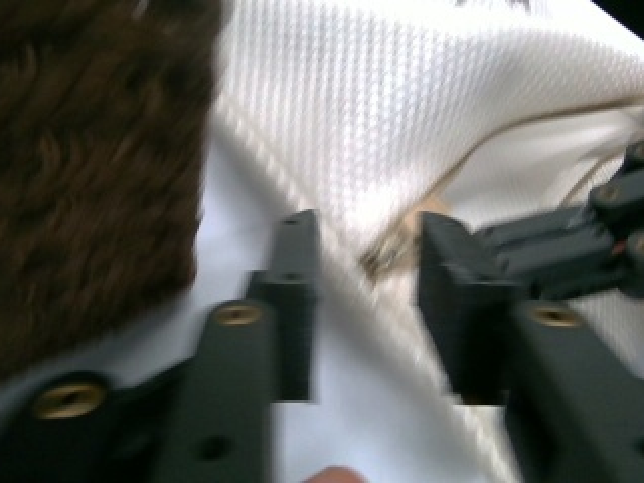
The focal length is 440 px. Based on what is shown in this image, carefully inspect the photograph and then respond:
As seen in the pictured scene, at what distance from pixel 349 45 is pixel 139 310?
0.326 ft

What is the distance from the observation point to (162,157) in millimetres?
77

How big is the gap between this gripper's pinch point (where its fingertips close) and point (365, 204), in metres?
0.032

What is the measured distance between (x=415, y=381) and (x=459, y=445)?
20mm

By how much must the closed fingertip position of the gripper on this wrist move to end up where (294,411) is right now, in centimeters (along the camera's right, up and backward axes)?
(-1.8, -3.9, -0.6)

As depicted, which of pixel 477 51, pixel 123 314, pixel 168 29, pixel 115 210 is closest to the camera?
pixel 168 29

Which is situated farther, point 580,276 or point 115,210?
point 580,276

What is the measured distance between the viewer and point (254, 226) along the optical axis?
14.7 centimetres

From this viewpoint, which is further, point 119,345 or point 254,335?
point 119,345

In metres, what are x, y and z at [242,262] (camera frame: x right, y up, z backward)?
(-0.025, -0.007, -0.139)

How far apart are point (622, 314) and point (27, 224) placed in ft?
0.664

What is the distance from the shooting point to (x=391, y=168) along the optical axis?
0.474 ft

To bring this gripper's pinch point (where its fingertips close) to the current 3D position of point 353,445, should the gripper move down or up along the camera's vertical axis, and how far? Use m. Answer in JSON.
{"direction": "down", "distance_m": 0.048}

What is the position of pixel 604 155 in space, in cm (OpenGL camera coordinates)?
(13.6, 4.1, -20.8)

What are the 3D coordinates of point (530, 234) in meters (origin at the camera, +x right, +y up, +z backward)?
(0.057, 0.002, -0.118)

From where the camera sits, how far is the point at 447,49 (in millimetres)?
141

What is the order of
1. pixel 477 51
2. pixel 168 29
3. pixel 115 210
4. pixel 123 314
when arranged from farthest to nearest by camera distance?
pixel 477 51, pixel 123 314, pixel 115 210, pixel 168 29

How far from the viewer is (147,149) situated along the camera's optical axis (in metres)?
0.074

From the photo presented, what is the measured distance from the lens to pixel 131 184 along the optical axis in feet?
0.256

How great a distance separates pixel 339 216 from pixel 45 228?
79 mm

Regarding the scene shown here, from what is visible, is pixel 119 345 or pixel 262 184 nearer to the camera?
pixel 119 345

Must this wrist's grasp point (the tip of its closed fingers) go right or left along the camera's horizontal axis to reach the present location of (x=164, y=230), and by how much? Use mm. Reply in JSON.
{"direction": "left", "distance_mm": 44}

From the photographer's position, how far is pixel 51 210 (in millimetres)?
71

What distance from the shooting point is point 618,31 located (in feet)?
1.251

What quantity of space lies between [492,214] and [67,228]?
0.504ft

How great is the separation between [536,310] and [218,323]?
0.166 ft

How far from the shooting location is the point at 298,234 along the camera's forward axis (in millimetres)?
91
